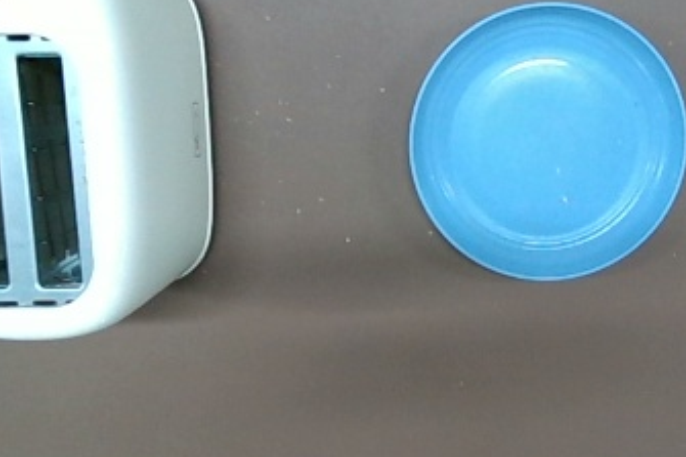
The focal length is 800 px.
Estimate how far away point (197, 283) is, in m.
0.609
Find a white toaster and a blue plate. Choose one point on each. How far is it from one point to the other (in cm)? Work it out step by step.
White toaster: at (50, 169), depth ≈ 45.6 cm
Blue plate: at (551, 132), depth ≈ 58.1 cm
Offset in the image plane ≈ 31.0 cm
Depth offset = 58.1 − 45.6 = 12.5 cm
Total distance = √(offset in the image plane² + depth offset²) = √(31.0² + 12.5²) = 33.4 cm
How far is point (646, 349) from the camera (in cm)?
61.3
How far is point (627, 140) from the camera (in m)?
0.580
